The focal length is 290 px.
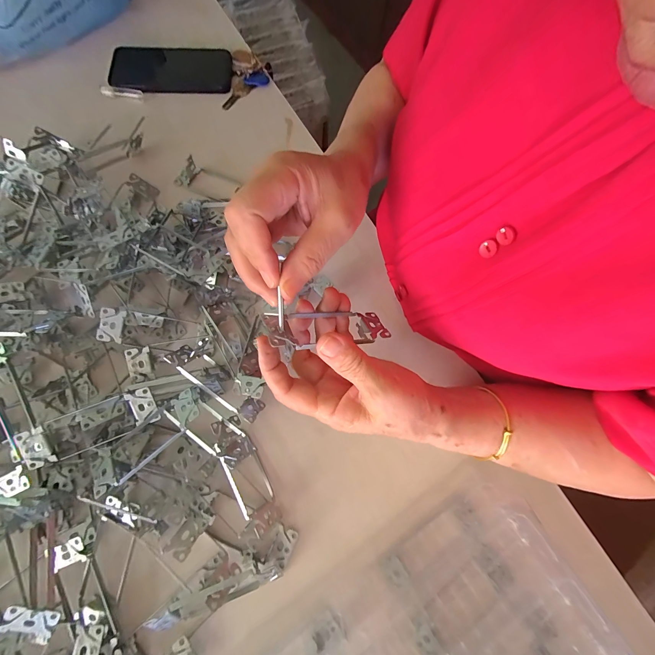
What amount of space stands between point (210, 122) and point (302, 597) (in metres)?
0.588

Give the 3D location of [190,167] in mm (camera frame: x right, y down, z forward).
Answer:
(-175, -205, 376)

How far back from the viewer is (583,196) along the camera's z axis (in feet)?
0.528

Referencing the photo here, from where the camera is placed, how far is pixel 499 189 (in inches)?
7.61

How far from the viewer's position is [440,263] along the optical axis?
0.765 feet

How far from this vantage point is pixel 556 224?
174mm

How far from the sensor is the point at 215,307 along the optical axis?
12.66 inches

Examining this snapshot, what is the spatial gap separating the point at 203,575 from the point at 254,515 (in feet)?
0.246

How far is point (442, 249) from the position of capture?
228 mm

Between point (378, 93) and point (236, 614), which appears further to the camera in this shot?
point (378, 93)

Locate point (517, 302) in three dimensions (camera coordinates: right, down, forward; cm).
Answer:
(12.8, -1.7, 19.8)

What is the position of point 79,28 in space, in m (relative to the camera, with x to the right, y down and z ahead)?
(-0.371, -0.447, 0.440)

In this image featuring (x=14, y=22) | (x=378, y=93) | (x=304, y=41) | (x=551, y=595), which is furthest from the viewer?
(x=304, y=41)

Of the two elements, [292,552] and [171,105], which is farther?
[171,105]

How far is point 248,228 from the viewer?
17.5cm

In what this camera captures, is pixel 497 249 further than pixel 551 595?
No

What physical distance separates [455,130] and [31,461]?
42.1 centimetres

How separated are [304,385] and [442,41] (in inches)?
10.13

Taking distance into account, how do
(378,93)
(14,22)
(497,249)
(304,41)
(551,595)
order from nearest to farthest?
1. (497,249)
2. (551,595)
3. (378,93)
4. (14,22)
5. (304,41)

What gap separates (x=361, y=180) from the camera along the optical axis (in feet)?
0.729

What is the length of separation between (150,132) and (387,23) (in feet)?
5.081

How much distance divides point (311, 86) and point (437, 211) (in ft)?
2.486

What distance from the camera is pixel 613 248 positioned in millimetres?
158
